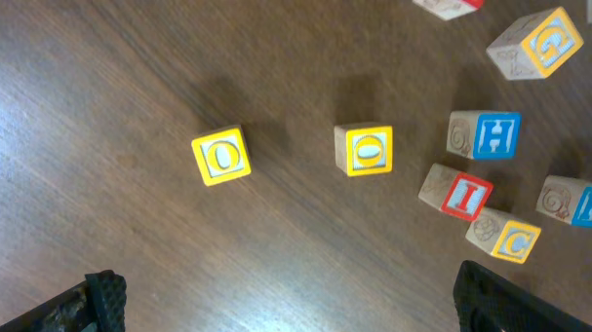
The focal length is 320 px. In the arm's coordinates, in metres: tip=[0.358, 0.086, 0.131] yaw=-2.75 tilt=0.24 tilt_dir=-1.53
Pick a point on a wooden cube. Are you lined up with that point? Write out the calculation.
Wooden cube: at (540, 40)
Going straight down, the gripper lands at: (262, 177)
Offset right in the image ≈ 0.171 m
Offset up in the image ≈ 0.094 m
Image right, in the arm's axes = (cos(yaw), sin(yaw)) = (cos(-2.75), sin(-2.75)) = (-0.924, -0.382)
Image up, in the arm's axes = (-sin(yaw), cos(yaw)) = (0.382, -0.924)
Move = offset right * image right + offset up * image up = 0.171 * (-0.924, -0.382) + 0.094 * (0.382, -0.924) = (-0.122, -0.152) m
New position = tip + move = (0.358, 0.086) + (-0.122, -0.152) = (0.236, -0.066) m
Length of the move = sqrt((-0.122)^2 + (-0.152)^2) = 0.195 m
Lined up (within 0.02 m)? 0.195 >= 0.02, so no
